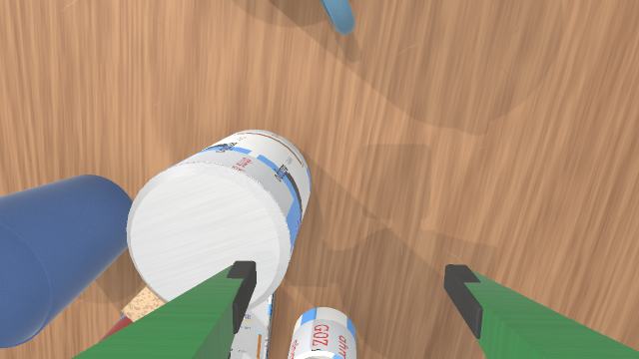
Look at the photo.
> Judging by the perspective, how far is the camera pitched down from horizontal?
75°
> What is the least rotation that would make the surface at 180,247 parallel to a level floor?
0°
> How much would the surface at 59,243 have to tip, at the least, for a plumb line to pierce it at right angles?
87°
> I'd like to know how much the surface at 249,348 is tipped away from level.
0°
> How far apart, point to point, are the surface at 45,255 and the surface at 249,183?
4.7 inches
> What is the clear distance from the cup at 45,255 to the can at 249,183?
2.0 inches
